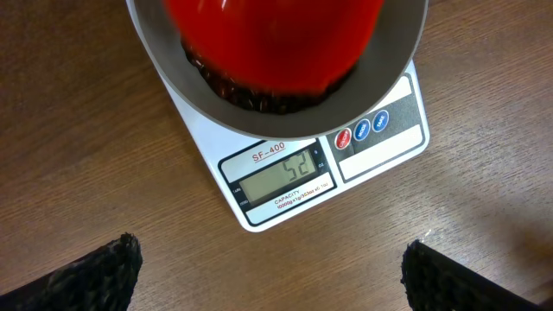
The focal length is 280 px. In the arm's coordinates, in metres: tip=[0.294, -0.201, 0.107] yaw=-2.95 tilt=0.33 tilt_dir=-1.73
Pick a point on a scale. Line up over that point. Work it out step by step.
Scale: at (277, 176)
Going straight down, the gripper lands at: (258, 184)
Error right in the image ~ 0.013 m
Error up in the image ~ 0.006 m
Image right, in the arm's axes = (cos(yaw), sin(yaw)) = (cos(-2.95), sin(-2.95)) = (-0.982, -0.190)
Image up, in the arm's axes = (-sin(yaw), cos(yaw)) = (0.190, -0.982)
Move = error right * image right + error up * image up = 0.013 * (-0.982, -0.190) + 0.006 * (0.190, -0.982) = (-0.012, -0.008) m
Goal = tip + move = (0.294, -0.201) + (-0.012, -0.008) = (0.282, -0.209) m
Length of the move = sqrt((-0.012)**2 + (-0.008)**2) = 0.014 m
Lined up already (within 0.02 m)? 0.014 < 0.02, so yes
